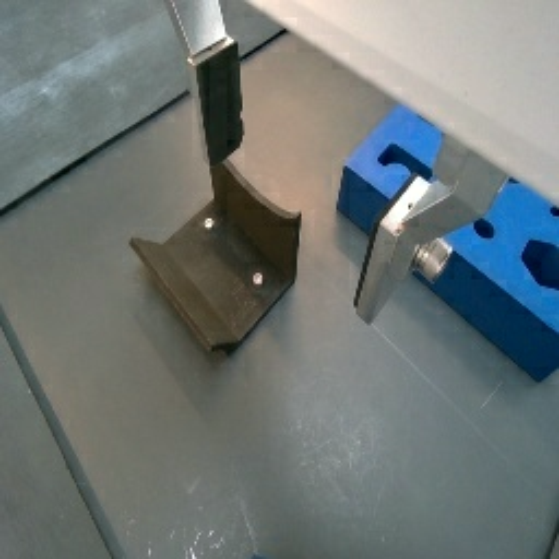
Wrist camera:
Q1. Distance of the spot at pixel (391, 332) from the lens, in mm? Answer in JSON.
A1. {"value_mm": 319}

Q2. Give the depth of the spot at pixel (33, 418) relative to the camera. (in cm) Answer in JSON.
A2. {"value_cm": 26.9}

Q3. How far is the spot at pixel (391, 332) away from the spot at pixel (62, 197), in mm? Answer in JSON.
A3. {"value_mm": 377}

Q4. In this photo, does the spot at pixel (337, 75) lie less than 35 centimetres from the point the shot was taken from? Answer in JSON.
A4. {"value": false}

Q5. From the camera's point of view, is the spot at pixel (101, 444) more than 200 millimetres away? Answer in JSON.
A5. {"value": true}

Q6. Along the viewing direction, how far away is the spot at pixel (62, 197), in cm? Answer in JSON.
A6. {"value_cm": 38.9}

